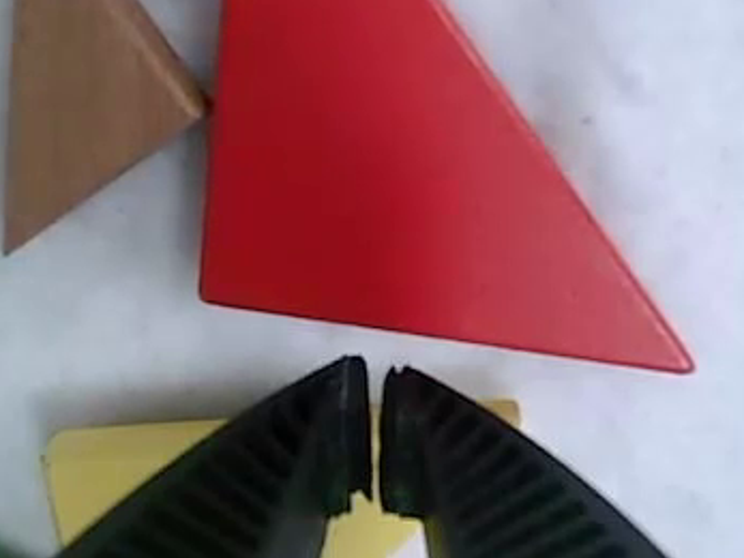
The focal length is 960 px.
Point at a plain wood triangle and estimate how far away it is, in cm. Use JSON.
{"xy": [101, 89], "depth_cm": 11.6}
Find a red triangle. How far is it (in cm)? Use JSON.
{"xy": [387, 194], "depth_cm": 11.9}
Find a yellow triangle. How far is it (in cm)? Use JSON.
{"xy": [93, 464], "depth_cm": 13.5}
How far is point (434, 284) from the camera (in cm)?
12.3
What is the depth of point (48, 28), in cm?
11.4
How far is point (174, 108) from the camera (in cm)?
11.6
